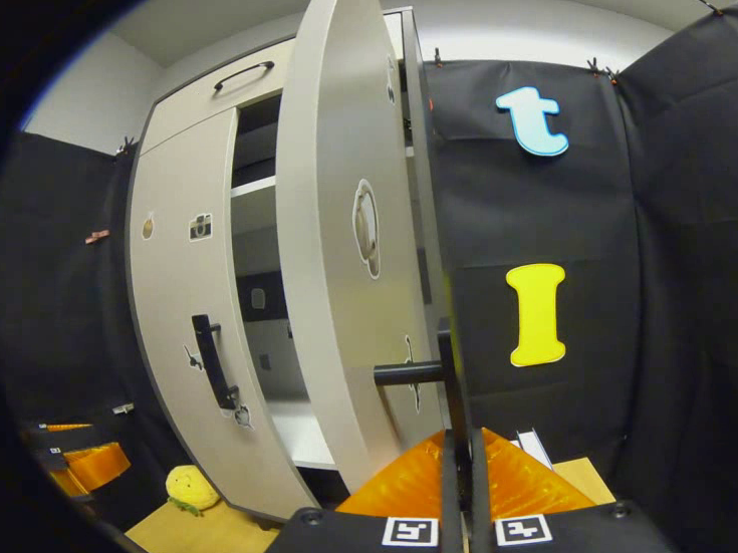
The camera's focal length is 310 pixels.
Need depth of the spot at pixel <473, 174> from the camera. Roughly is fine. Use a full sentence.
The estimated depth of the spot at pixel <473, 174> from the camera is 64 cm.
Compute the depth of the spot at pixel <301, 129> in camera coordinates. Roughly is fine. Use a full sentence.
From the viewpoint of this photo, the spot at pixel <301, 129> is 11 cm away.
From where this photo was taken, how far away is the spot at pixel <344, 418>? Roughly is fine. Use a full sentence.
The camera sees the spot at pixel <344, 418> at a depth of 11 cm.
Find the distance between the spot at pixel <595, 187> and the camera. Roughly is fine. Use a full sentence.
The distance between the camera and the spot at pixel <595, 187> comes out to 55 cm.
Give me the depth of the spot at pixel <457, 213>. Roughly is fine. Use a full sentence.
In camera coordinates, the spot at pixel <457, 213> has a depth of 66 cm.
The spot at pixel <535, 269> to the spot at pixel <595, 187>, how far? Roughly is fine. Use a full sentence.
Taking depth into account, the spot at pixel <535, 269> and the spot at pixel <595, 187> are 29 cm apart.
